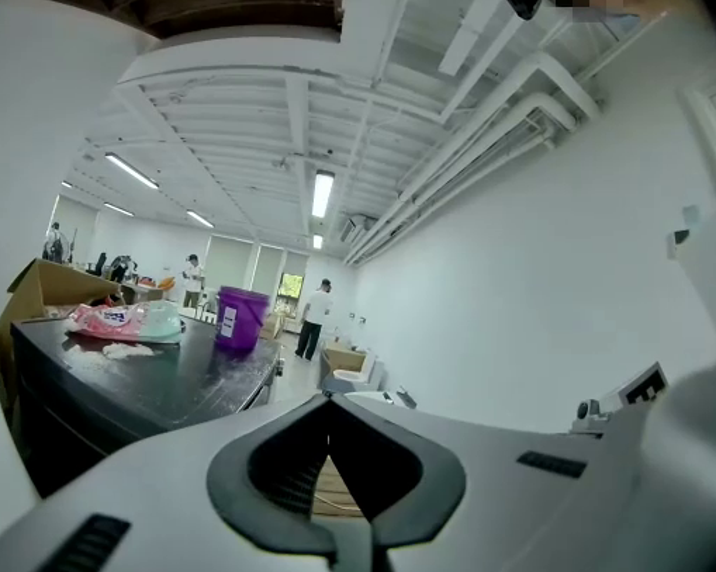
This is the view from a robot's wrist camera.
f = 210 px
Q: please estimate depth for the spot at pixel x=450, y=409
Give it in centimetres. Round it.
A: Somewhere near 145 cm.
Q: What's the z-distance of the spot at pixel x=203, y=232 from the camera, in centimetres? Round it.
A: About 374 cm.
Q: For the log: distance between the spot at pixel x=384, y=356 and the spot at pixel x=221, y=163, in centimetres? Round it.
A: I get 357 cm.
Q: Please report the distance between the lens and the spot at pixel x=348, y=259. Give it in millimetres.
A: I'd estimate 4514 mm.
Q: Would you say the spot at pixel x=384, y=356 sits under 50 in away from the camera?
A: no
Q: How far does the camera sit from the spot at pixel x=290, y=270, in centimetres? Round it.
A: It's about 432 cm away.
